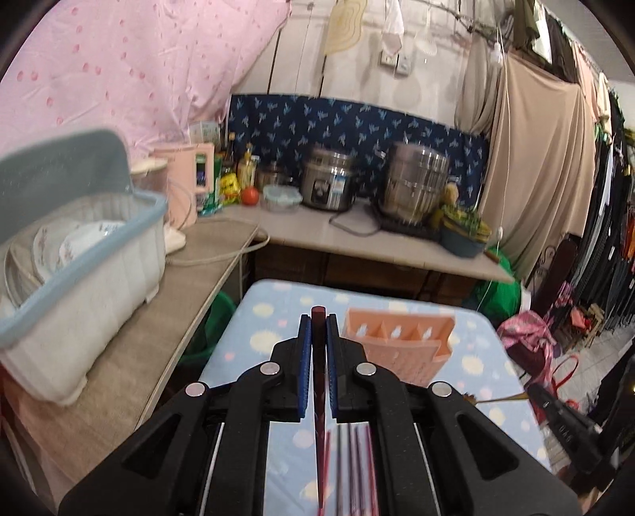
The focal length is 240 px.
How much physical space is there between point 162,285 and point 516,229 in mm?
1723

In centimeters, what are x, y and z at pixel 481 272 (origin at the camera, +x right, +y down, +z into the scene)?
(65.5, 6.1, 82.0)

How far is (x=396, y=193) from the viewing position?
0.936m

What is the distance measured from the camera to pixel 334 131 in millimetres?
1130

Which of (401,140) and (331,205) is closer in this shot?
(331,205)

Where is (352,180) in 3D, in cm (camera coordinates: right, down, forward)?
(15.0, -33.4, 102.0)

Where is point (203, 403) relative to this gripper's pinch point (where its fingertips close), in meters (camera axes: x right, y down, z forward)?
(-0.033, 0.007, -0.075)

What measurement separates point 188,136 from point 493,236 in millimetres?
1527

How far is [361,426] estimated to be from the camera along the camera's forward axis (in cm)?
31.7

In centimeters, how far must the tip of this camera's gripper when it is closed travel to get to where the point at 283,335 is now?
37.0

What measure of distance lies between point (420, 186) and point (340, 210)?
370 mm

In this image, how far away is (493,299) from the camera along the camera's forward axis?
37.55 inches

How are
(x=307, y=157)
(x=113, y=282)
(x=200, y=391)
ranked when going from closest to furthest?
(x=200, y=391) → (x=113, y=282) → (x=307, y=157)

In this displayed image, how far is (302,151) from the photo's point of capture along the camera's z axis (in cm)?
120.4

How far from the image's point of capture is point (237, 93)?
1091 mm

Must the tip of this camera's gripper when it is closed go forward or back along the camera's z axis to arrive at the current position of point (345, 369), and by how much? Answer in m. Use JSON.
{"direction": "back", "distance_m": 0.053}

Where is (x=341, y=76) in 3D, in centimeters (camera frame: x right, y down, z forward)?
(12.8, -99.0, 106.8)

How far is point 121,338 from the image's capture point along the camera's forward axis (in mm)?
291

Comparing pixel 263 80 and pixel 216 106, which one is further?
pixel 263 80

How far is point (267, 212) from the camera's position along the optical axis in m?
0.950

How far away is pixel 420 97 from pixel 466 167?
0.487 m

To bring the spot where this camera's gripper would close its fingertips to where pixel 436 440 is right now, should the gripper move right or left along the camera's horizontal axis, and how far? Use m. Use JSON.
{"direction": "right", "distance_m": 0.032}

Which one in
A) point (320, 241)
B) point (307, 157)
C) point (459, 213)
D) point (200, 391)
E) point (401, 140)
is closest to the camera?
point (200, 391)

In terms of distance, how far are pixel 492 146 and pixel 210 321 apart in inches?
61.70

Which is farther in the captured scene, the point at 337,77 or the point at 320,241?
the point at 337,77

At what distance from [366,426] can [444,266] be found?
66.4 centimetres

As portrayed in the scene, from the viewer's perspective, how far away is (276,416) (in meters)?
0.066
